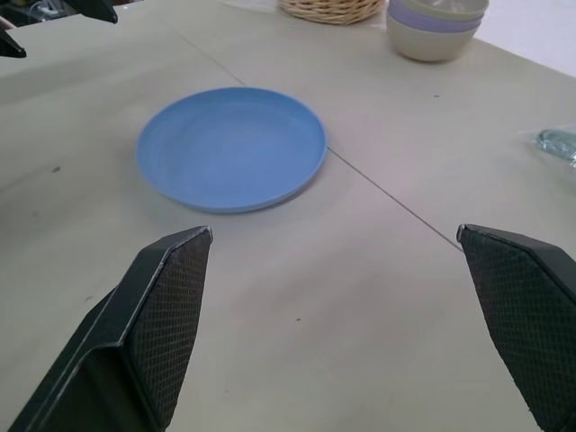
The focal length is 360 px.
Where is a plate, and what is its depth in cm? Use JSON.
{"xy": [231, 148], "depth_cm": 39.7}
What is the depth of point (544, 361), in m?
0.068
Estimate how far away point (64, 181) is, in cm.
36.1
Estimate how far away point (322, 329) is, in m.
0.265
